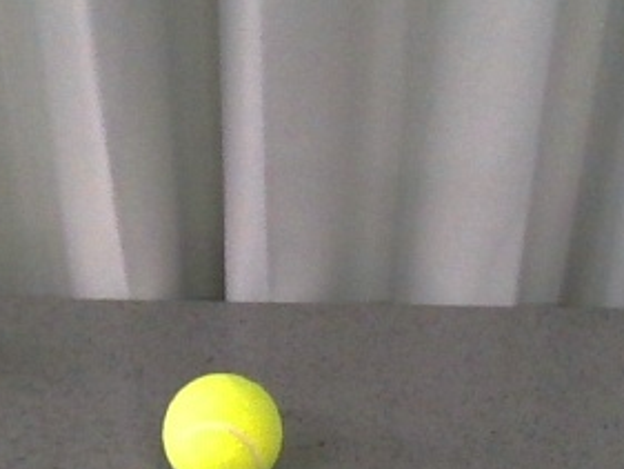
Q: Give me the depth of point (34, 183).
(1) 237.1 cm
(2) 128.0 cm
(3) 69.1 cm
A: 3
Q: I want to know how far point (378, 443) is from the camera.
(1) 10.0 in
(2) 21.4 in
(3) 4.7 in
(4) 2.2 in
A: 2
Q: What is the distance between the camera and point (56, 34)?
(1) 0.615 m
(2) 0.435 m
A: 1
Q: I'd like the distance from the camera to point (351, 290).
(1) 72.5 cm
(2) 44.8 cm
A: 1
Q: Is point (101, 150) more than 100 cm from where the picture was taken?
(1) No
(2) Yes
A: 1
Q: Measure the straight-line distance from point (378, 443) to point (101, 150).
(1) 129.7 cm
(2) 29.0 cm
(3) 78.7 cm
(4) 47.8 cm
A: 2
